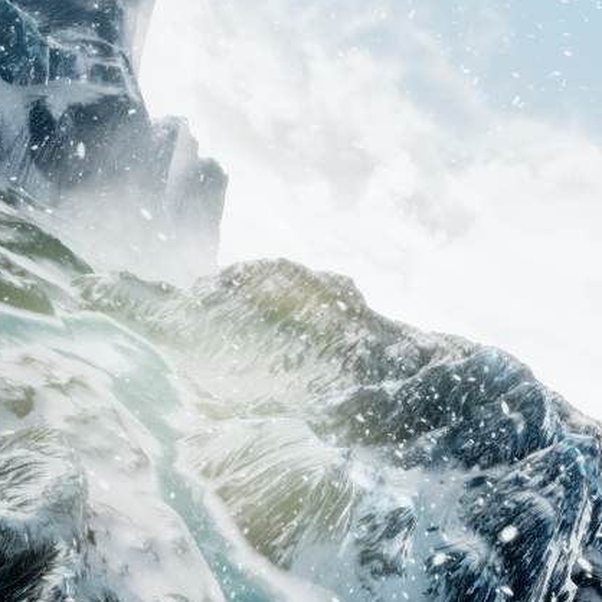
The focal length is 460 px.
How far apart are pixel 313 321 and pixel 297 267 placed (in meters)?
2.47

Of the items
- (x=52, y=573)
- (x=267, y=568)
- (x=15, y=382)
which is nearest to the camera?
(x=52, y=573)

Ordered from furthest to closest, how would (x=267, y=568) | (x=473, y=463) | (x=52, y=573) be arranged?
(x=473, y=463)
(x=267, y=568)
(x=52, y=573)

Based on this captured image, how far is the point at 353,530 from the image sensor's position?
285 inches

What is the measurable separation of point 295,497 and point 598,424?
12.8 m

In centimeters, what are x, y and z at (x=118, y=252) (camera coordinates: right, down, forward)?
(-1120, -292, 2721)

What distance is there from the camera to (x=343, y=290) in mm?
17042

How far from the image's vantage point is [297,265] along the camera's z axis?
56.5ft

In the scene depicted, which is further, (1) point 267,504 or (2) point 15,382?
(1) point 267,504

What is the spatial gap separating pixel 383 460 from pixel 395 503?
2005 mm

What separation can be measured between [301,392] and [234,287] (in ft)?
15.7

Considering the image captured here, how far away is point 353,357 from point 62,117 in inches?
1110

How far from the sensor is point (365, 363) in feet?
48.6

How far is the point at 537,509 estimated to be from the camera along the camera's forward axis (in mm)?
9453

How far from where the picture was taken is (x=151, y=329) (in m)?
13.3

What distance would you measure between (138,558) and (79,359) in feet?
17.7

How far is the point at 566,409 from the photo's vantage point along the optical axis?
52.5 ft

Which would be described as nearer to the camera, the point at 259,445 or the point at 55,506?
the point at 55,506

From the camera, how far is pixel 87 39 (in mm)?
38866

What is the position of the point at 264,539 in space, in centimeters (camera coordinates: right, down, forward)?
(-50, 313, 596)

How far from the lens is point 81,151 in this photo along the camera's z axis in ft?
102

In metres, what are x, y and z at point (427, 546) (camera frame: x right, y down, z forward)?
(2.14, 4.26, 8.14)

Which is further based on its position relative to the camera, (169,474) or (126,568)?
(169,474)
